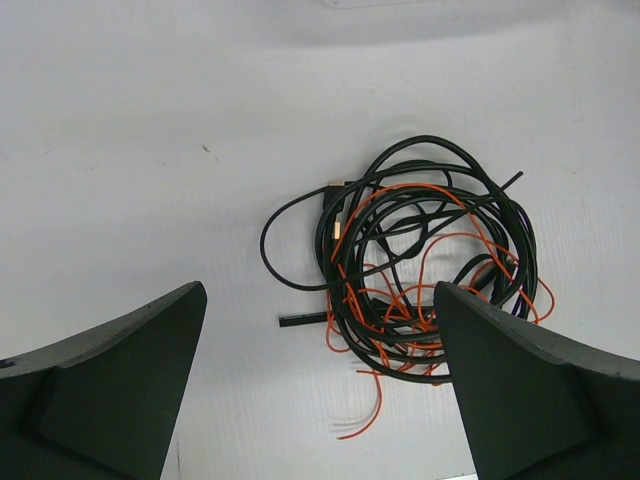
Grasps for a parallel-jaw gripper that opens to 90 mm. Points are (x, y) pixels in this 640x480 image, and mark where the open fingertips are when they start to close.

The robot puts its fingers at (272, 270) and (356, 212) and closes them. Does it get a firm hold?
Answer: No

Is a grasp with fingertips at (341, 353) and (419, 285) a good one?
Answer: Yes

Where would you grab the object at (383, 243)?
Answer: [[344, 173], [417, 265]]

